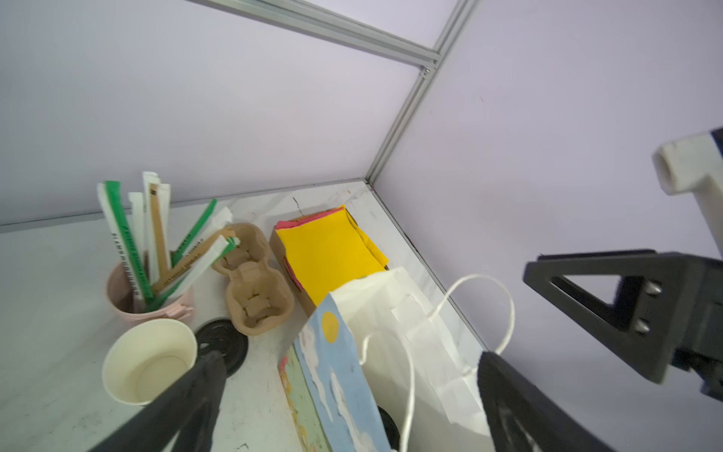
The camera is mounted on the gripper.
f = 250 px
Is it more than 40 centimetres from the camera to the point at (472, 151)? yes
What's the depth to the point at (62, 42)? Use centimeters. 31 centimetres
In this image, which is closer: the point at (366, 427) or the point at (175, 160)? the point at (366, 427)
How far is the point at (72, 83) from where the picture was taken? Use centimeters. 34 centimetres
